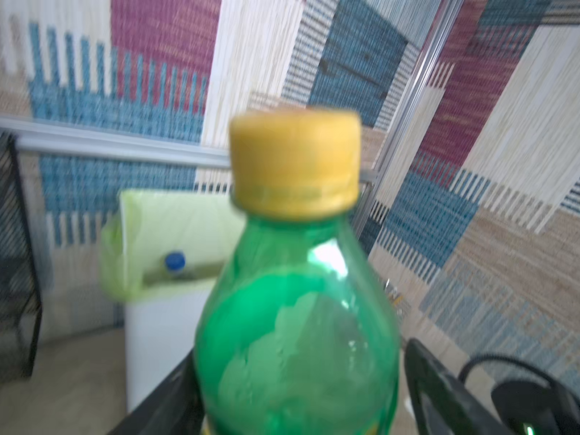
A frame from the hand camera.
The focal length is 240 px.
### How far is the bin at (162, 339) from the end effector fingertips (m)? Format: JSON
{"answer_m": 0.255}

